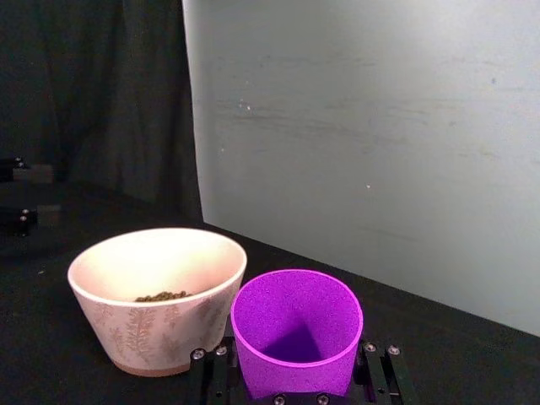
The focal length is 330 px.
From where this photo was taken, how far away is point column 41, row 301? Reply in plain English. The camera is 336 millimeters from point column 41, row 301.
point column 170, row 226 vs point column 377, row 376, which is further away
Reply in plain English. It would be point column 170, row 226.
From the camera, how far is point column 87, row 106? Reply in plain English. About 799 millimeters.
